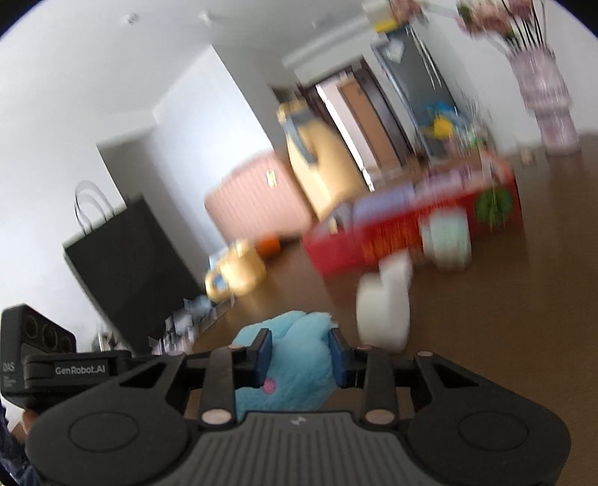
The range from the camera to the white soft roll located at (385, 310) is 0.215 m.
The distance separating the white soft roll located at (385, 310) and the black paper bag located at (127, 262) is roughly 0.579 m.
The camera sees pixel (115, 100) at a depth of 2.153 m.
Along the camera's viewing axis, pixel (169, 344) is 0.482 m out.
Seen from the camera, the black paper bag located at (127, 262) lies at a depth of 0.554 m.
